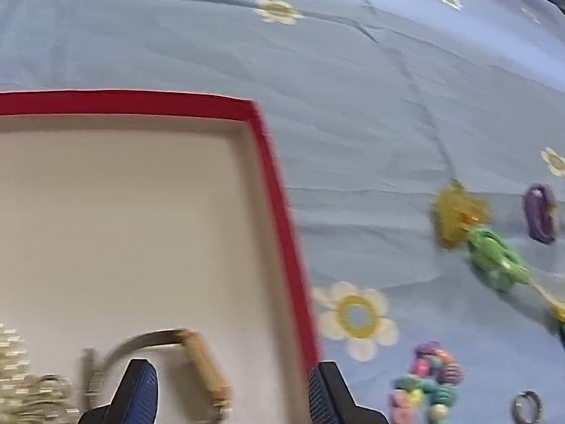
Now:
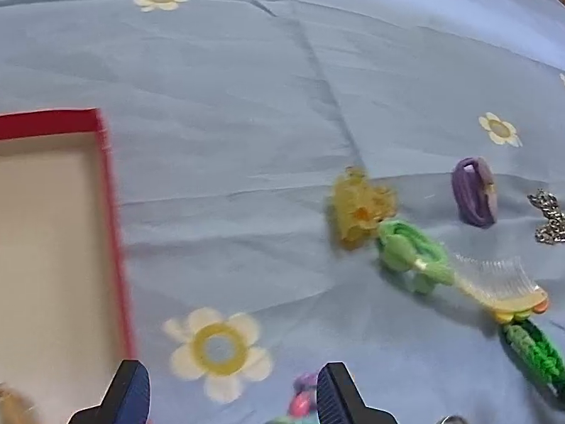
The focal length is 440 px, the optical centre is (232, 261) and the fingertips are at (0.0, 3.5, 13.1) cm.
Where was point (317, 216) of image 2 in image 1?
[424, 218]
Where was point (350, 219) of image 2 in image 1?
[454, 222]
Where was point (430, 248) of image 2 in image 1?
[510, 254]
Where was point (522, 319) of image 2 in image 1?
out of view
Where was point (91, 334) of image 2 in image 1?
[250, 294]
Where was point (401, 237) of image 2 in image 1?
[490, 241]
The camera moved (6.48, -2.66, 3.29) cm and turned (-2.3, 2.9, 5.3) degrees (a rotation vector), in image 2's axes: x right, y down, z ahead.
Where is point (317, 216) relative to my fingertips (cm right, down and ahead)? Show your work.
In image 1: (424, 218)
Lens distortion: too large to triangulate
Estimated depth ≈ 25.3 cm
Right of the camera = (x − centre x) × depth / focal length = (317 − 232) × 25.3 / 440 = 4.9 cm
Down from the camera = (y − centre y) × depth / focal length = (216 − 261) × 25.3 / 440 = -2.6 cm
Offset = (right, down, depth) − fingertips = (4.9, -2.6, 25.3) − (0.0, 3.5, 13.1) = (4.9, -6.1, 12.2) cm
If I closed now, would that point be between the fingertips? no
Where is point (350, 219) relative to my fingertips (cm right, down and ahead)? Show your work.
In image 1: (454, 222)
Lens distortion: too large to triangulate
Estimated depth ≈ 23.7 cm
Right of the camera ≈ 6.6 cm
Down from the camera ≈ -2.3 cm
Offset = (right, down, depth) − fingertips = (6.6, -2.3, 23.7) − (0.0, 3.5, 13.1) = (6.6, -5.8, 10.6) cm
If I closed now, would that point be between the fingertips? no
